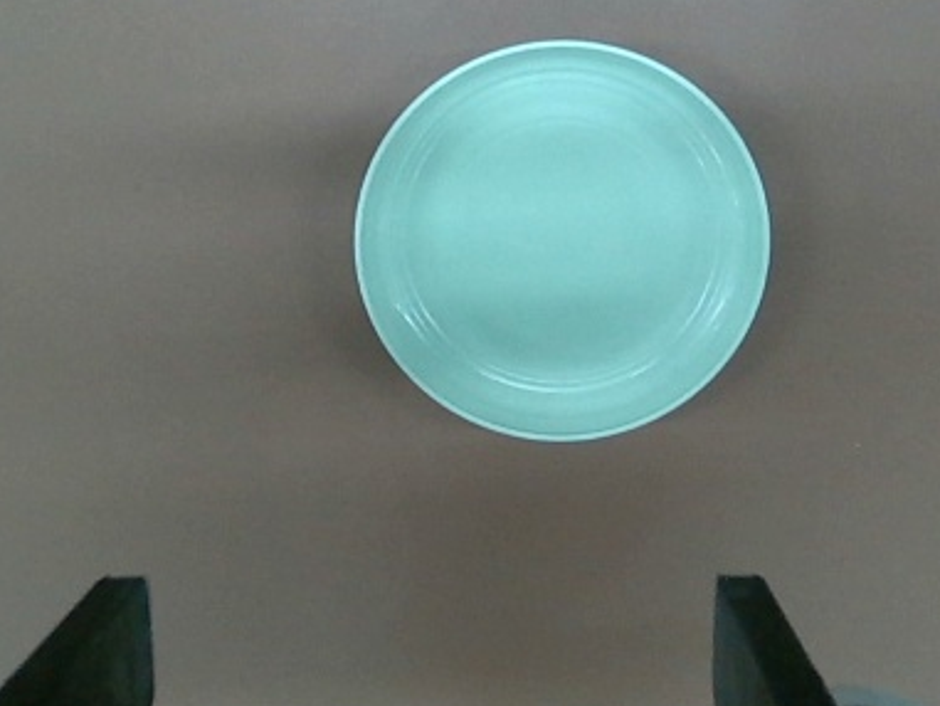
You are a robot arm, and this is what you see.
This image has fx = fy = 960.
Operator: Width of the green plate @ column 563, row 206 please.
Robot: About 19.6 cm.
